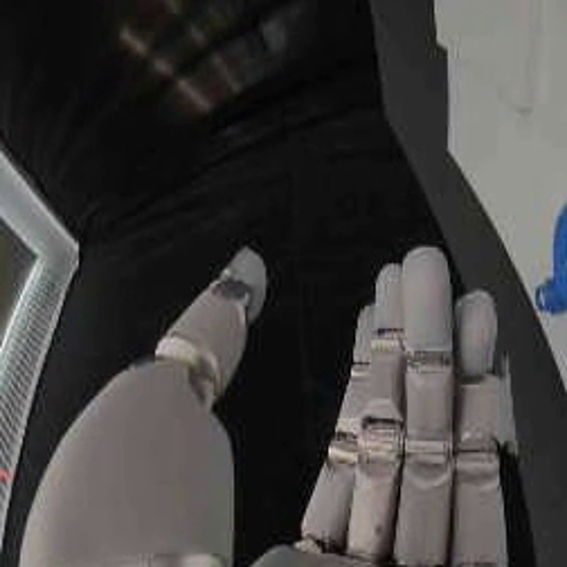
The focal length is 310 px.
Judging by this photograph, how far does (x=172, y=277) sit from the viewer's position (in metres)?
1.149

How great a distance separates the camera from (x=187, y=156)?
1379 mm

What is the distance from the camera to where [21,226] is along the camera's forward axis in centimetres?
122.8

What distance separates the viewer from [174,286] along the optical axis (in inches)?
44.02

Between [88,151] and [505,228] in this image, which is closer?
[505,228]

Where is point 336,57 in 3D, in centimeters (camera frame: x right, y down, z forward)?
(20.0, -72.6, 111.6)

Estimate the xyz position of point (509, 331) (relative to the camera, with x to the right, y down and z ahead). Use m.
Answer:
(0.248, 0.030, 0.280)

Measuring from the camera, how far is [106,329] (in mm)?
1176

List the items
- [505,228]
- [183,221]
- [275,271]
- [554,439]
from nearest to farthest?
[554,439] → [505,228] → [275,271] → [183,221]

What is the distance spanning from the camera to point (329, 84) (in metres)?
1.198

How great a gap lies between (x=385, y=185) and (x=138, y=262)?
104.3 cm

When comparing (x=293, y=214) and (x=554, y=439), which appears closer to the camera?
(x=554, y=439)

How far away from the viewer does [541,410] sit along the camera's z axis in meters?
0.216

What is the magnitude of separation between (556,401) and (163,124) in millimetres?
1453

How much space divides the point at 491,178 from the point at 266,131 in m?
1.168

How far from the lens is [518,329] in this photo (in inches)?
10.17

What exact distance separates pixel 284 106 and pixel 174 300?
784 millimetres

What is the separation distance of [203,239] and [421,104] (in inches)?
35.91

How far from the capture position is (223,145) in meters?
1.350

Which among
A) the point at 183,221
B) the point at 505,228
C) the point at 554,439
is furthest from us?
the point at 183,221

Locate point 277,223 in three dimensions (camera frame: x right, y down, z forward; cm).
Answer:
(-1.9, -16.6, 106.2)

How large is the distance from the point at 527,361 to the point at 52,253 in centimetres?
190.6
